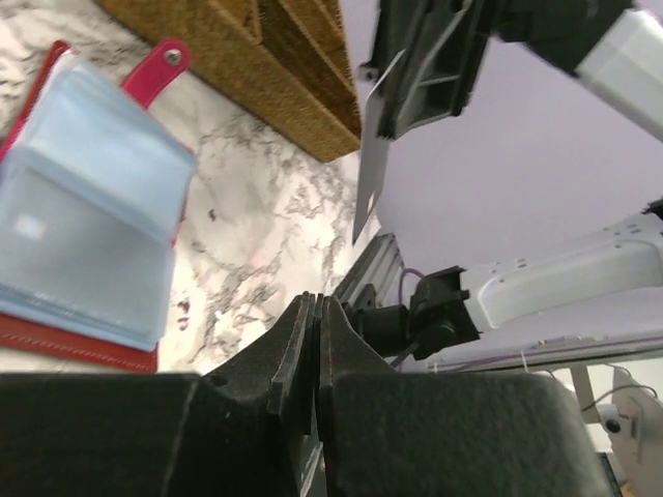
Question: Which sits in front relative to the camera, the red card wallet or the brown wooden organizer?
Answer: The nearer one is the red card wallet.

